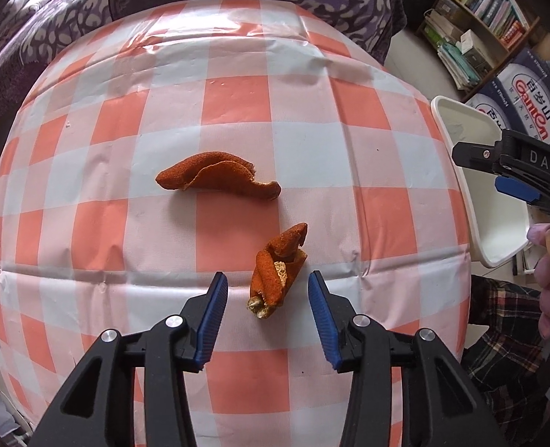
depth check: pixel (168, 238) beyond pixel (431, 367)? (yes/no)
yes
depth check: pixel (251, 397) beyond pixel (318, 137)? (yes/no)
no
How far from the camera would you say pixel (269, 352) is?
approx. 135 mm
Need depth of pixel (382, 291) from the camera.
approx. 152 mm
